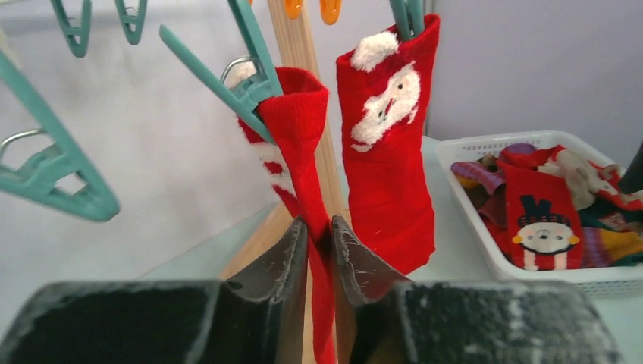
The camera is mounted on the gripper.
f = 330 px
Which direction, right or left as seen by the camera, moves the red sock at pixel (543, 220) horizontally farther from the teal clothespin at pixel (61, 161)? -> right
If a line-scan sensor read this frame column by column starting from the left edge, which would it capture first, the red sock at pixel (543, 220) or the teal clothespin at pixel (61, 161)? -> the teal clothespin
